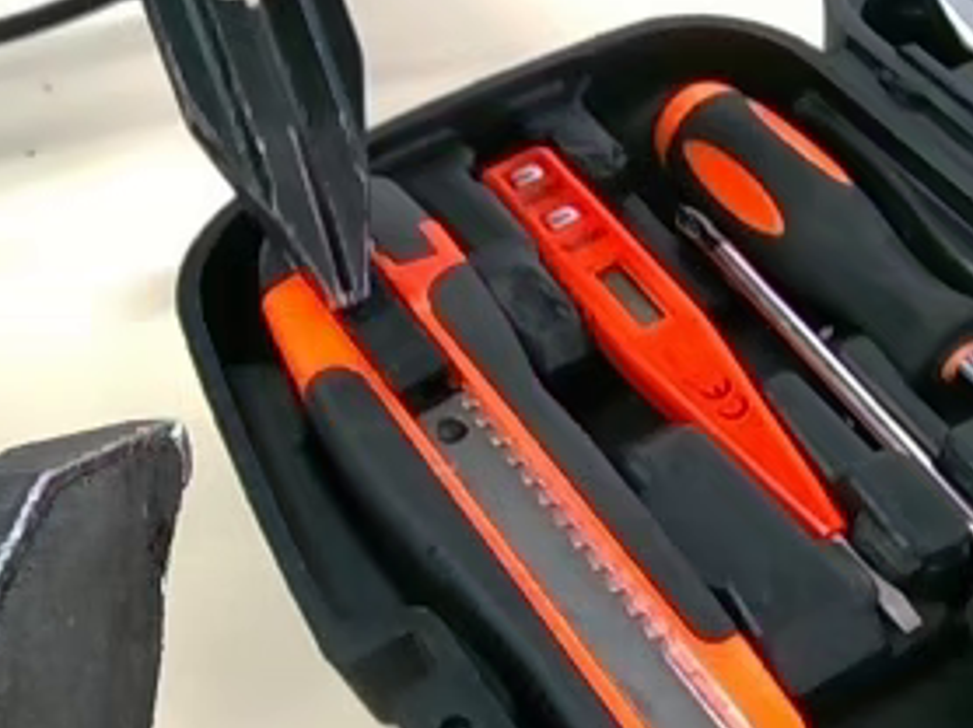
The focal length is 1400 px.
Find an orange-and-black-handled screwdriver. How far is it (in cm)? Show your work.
Location: (768, 187)
Edge pixels: (803, 300), (885, 218)
Span in the image = √((885 - 803)² + (300 - 218)²) = 116 px
Actual span ≈ 2.2 cm
Distance from the camera = focal length × actual span / span in the image = 1400 × 2.2 / 116 = 26.6 cm
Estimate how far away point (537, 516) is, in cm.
22.5
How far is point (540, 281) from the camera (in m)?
0.259
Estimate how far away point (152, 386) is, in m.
0.281
